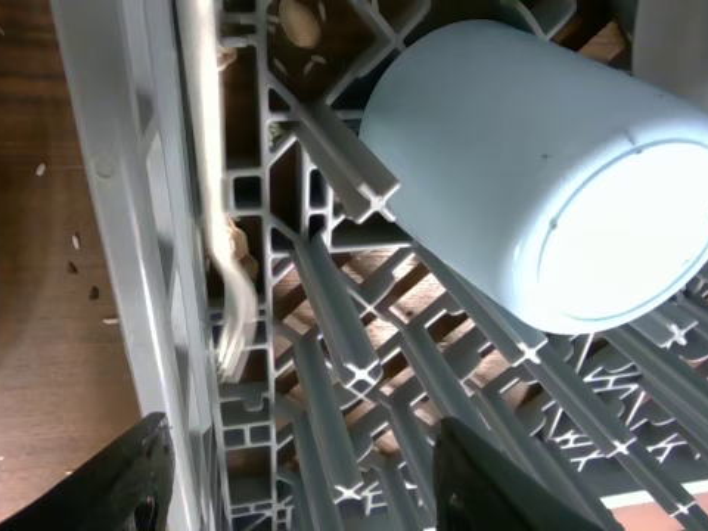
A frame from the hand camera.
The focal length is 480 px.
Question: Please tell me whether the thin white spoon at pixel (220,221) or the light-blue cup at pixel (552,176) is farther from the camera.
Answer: The thin white spoon

